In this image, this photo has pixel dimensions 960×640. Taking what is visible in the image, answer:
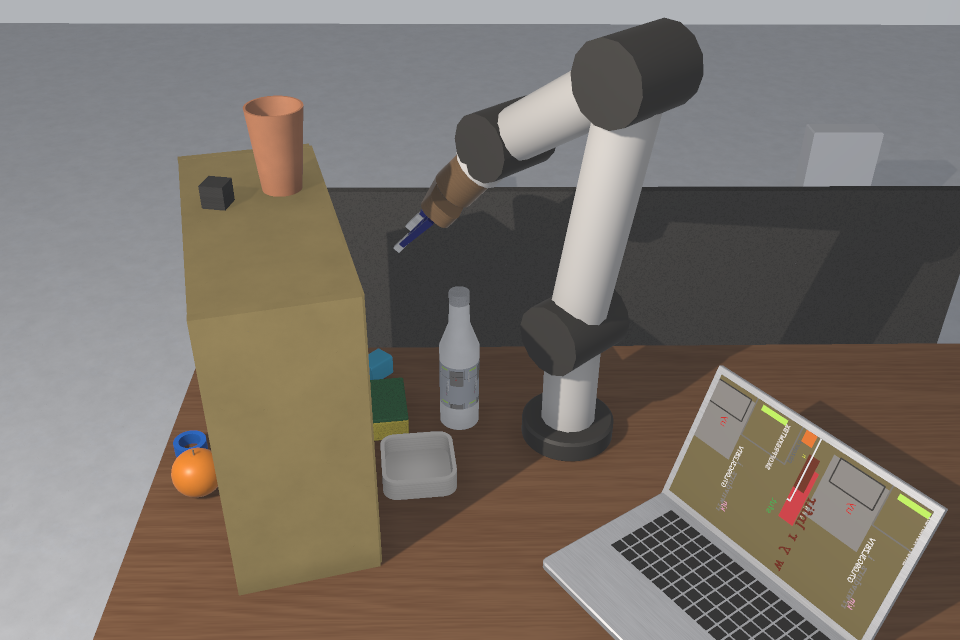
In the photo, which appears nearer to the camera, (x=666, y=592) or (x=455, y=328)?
(x=666, y=592)

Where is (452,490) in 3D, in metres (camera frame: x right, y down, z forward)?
(-0.039, 0.241, 1.346)

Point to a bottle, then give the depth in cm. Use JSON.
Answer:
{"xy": [459, 365], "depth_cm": 139.9}

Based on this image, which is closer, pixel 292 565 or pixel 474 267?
pixel 292 565

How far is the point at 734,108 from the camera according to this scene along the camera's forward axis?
14.742 ft

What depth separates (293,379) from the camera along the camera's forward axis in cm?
104.2

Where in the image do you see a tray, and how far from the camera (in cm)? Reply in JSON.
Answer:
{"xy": [418, 465], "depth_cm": 139.3}

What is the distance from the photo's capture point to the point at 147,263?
322.1 centimetres

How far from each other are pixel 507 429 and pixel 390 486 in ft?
0.75

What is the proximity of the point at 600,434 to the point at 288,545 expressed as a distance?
0.49 meters

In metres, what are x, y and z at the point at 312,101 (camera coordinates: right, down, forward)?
(-0.794, -1.036, 4.517)

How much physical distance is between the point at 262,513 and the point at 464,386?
39.6 cm

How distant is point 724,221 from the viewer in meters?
1.87

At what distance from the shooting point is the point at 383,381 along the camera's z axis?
4.921 ft

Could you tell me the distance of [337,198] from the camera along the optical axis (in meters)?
1.82

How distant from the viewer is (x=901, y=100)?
4605 millimetres

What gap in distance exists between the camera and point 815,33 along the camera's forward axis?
18.098ft

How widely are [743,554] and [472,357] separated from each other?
46.2 cm

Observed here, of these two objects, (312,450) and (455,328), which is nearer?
(312,450)
